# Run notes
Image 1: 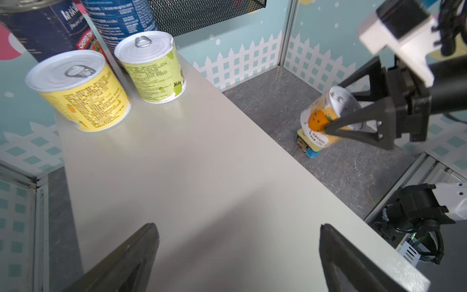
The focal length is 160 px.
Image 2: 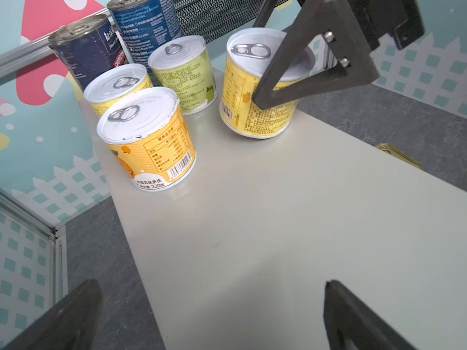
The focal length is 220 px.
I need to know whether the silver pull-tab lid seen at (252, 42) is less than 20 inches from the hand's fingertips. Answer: yes
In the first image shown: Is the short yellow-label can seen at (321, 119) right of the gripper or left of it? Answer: right
